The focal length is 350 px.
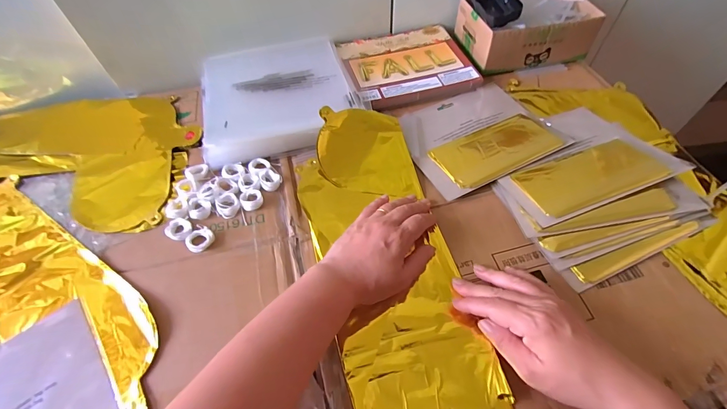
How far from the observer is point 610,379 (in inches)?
10.21

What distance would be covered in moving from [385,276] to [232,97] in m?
0.365

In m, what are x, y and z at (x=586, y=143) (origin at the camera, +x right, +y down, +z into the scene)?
(0.284, -0.078, 0.442)

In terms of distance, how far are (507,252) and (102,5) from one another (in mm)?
650

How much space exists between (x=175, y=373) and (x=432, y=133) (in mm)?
405

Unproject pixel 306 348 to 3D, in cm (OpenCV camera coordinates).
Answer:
(-4.5, 11.5, 27.5)

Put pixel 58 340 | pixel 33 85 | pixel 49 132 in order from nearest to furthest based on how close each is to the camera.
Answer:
1. pixel 58 340
2. pixel 49 132
3. pixel 33 85

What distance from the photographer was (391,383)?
1.024ft

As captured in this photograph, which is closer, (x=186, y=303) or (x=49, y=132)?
(x=186, y=303)

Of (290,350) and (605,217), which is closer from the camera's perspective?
(290,350)

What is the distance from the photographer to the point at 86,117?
561 mm

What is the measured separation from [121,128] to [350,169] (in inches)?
16.12

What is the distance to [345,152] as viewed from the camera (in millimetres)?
453

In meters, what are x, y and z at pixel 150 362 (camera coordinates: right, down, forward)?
(-0.201, 0.150, 0.328)

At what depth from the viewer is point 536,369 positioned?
273 millimetres

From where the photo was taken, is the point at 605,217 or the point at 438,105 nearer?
the point at 605,217

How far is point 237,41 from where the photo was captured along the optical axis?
2.180 feet

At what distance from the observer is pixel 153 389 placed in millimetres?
315

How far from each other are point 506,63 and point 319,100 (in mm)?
299

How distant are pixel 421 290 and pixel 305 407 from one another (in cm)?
15.4

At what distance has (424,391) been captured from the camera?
306 millimetres

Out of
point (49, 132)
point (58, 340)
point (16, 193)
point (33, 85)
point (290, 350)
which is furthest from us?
point (33, 85)

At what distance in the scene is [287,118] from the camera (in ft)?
1.602
